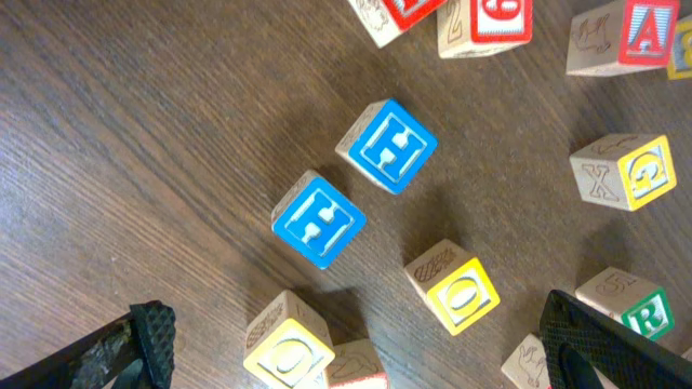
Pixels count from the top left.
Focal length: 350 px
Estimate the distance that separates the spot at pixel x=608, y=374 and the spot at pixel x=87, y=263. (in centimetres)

19.5 centimetres

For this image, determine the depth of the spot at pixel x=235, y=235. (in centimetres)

17.3 centimetres

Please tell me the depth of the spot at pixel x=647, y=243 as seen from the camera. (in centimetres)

22.7 centimetres

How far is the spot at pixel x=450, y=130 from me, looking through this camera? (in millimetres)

186 millimetres

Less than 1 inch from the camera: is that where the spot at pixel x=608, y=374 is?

no

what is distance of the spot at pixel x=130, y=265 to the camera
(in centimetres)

16.6 centimetres

